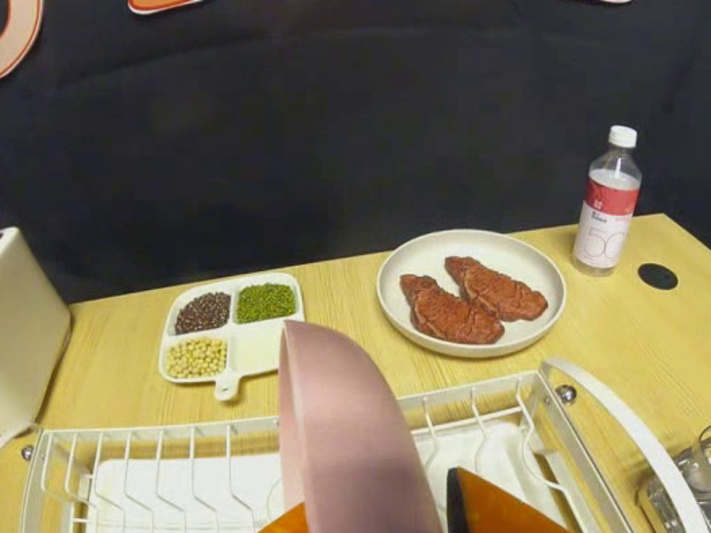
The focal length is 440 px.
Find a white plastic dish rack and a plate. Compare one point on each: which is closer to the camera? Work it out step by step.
White plastic dish rack: pixel (150, 499), depth ≈ 25.5 cm
Plate: pixel (497, 250), depth ≈ 50.9 cm
Compare the depths: 25.5 < 50.9
Closer to the camera: white plastic dish rack
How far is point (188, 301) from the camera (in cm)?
45.5
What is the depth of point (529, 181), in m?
0.597
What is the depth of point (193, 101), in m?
0.436
